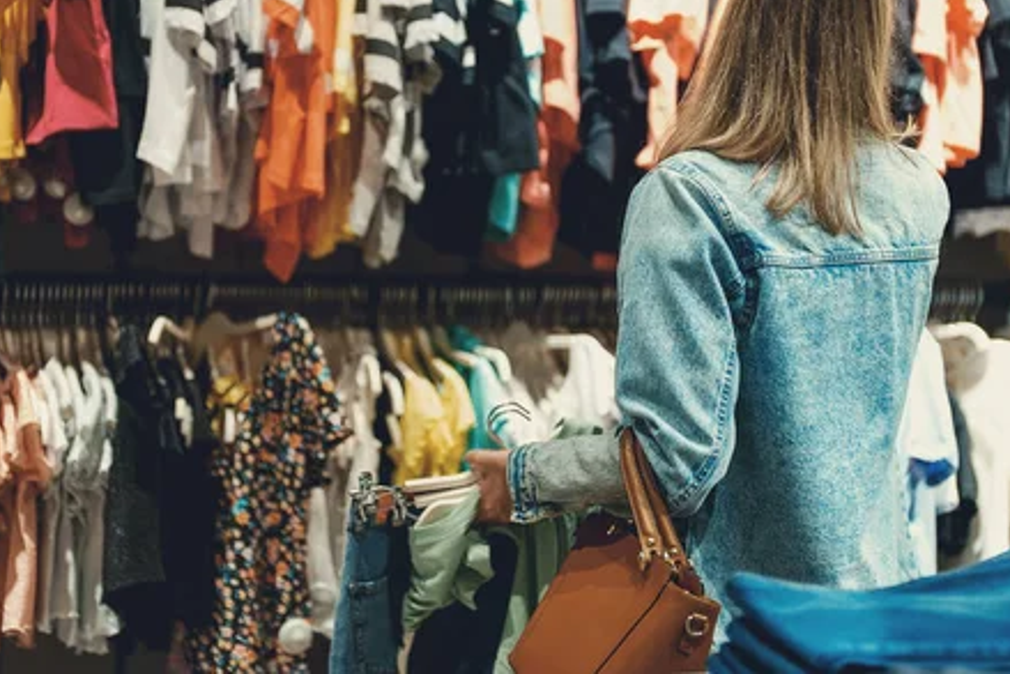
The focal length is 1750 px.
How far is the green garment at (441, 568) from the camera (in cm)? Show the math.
Endpoints: (474, 486), (404, 631)
Real size ≈ 23.1 cm
Apparent size = √((474 - 404)² + (631 - 486)²) = 161 px
Distance from the camera = focal length × real size / apparent size = 1750 × 23.1 / 161 = 251.1 cm
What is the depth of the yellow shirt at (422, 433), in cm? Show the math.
Endpoints: (410, 370), (398, 483)
Real size ≈ 22.7 cm
Apparent size = √((410 - 398)² + (483 - 370)²) = 114 px
Distance from the camera = focal length × real size / apparent size = 1750 × 22.7 / 114 = 348.5 cm
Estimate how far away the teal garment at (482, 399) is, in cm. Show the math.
Endpoints: (478, 352), (493, 448)
Real size ≈ 19.6 cm
Apparent size = √((493 - 478)² + (448 - 352)²) = 97 px
Distance from the camera = focal length × real size / apparent size = 1750 × 19.6 / 97 = 353.6 cm
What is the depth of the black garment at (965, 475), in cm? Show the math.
Endpoints: (955, 397), (940, 568)
Real size ≈ 35.9 cm
Apparent size = √((955 - 940)² + (568 - 397)²) = 172 px
Distance from the camera = focal length × real size / apparent size = 1750 × 35.9 / 172 = 365.3 cm
